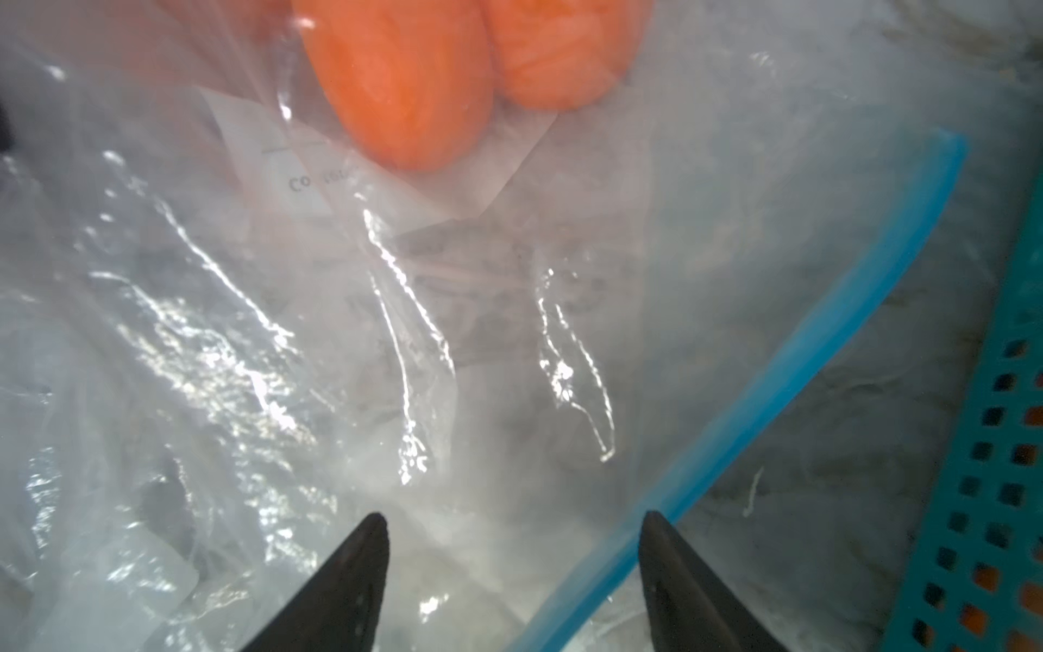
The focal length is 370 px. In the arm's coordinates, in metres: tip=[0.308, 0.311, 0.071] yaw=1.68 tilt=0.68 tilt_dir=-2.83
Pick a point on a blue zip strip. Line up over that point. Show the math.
Blue zip strip: at (789, 361)
Spot straight below the gripper: (536, 487)
Error right in the picture ≈ 0.098 m
Error up in the picture ≈ 0.047 m
Picture right, in the arm's axes = (cos(yaw), sin(yaw)) = (cos(1.68), sin(1.68)) = (-0.109, 0.994)
Picture up, in the arm's axes = (-sin(yaw), cos(yaw)) = (-0.994, -0.109)
Move = error right × picture right + error up × picture up = 0.098 × (-0.109, 0.994) + 0.047 × (-0.994, -0.109) = (-0.057, 0.092) m
Goal = tip + move = (0.308, 0.311) + (-0.057, 0.092) = (0.251, 0.403) m
Distance to move = √((-0.057)² + 0.092²) = 0.108 m
Lined up to begin with (within 0.02 m)? 0.108 ≥ 0.02, so no
